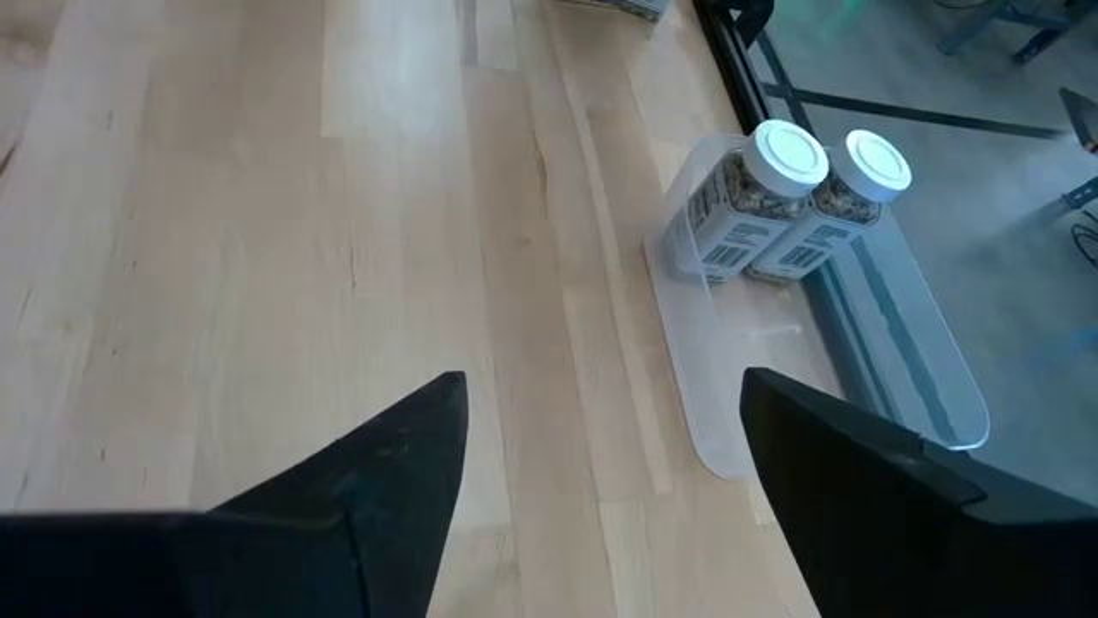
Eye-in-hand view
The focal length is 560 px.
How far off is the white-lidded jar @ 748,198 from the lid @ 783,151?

29 millimetres

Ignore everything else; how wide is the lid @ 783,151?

42 millimetres

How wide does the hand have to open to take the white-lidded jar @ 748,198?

55 millimetres

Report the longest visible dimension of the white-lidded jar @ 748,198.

102 millimetres

